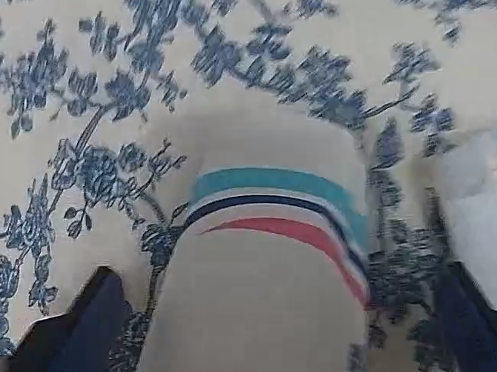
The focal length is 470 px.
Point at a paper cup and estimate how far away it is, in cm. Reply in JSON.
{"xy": [267, 300], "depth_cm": 10.4}
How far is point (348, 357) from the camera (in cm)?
10.7
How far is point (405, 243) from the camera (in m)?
0.166
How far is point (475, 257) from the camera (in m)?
0.131
